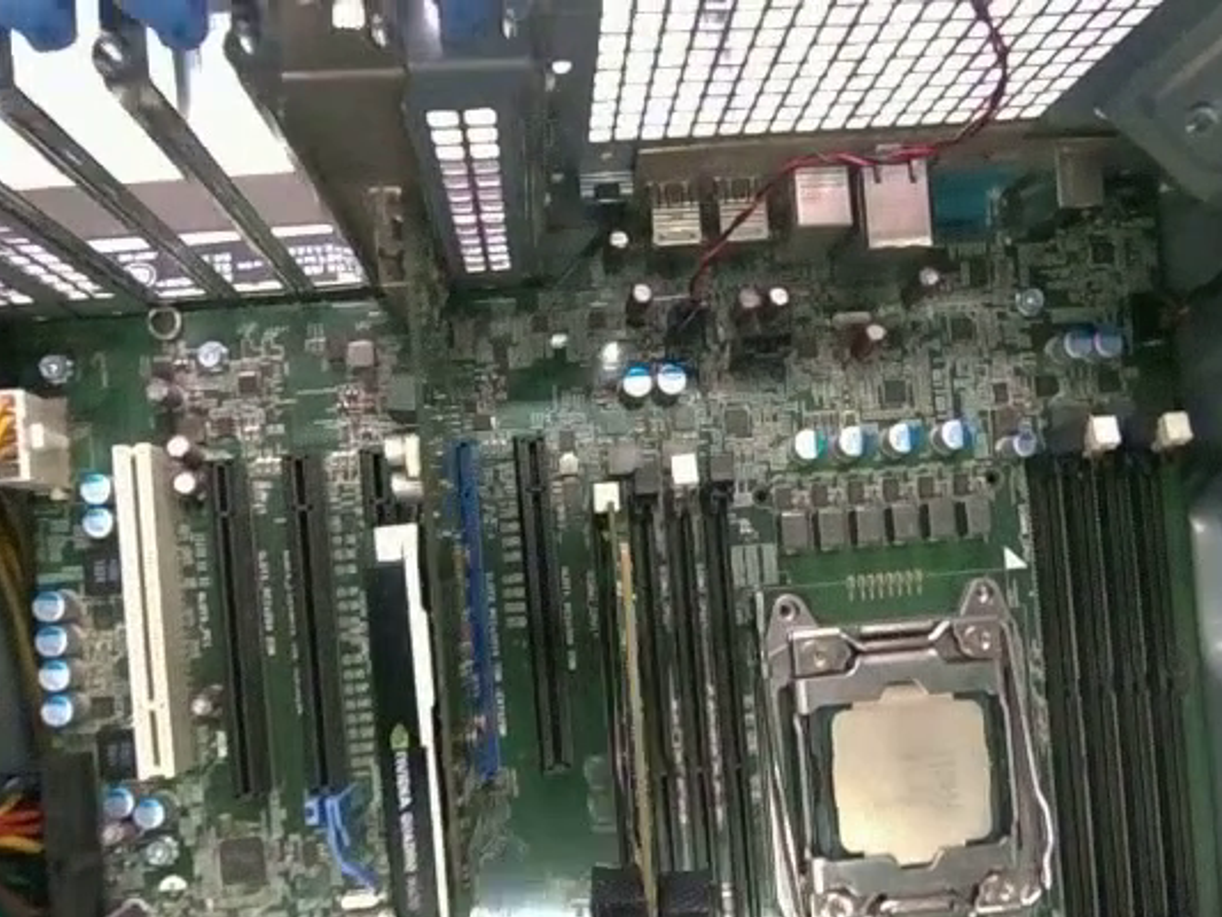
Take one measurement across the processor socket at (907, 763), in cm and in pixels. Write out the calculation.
Physical span ≈ 7.6 cm
Edges: (767, 779), (1034, 749)
Span in pixels = sqrt((1034 - 767)^2 + (779 - 749)^2) = 269 px
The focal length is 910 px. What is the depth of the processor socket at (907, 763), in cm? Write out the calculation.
Depth = focal length * physical span / span in pixels = 910 * 7.6 / 269 = 25.7 cm
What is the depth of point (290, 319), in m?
0.25
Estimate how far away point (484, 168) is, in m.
0.18
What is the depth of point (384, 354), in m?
0.25
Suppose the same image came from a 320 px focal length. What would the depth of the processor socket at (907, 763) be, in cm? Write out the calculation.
Depth = focal length * physical span / span in pixels = 320 * 7.6 / 269 = 9.0 cm
